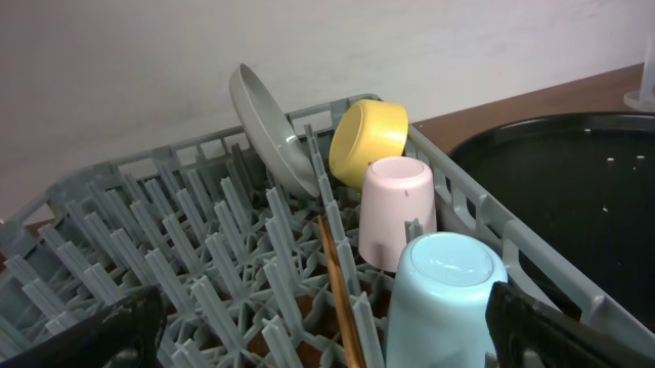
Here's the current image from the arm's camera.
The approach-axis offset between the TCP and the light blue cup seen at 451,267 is 2.7 inches.
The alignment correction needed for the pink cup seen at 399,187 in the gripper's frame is 2.2 inches to the right and 1.8 inches down.
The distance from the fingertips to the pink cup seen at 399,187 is 7.1 inches.
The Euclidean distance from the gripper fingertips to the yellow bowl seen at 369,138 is 10.9 inches.
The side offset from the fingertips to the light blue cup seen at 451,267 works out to 2.6 inches to the right.
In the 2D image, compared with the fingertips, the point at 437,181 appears higher.
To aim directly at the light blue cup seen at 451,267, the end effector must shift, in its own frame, down.
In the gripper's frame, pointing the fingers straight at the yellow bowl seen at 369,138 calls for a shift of 1.7 inches to the right and 1.6 inches down.
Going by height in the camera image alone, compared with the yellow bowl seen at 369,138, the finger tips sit lower.
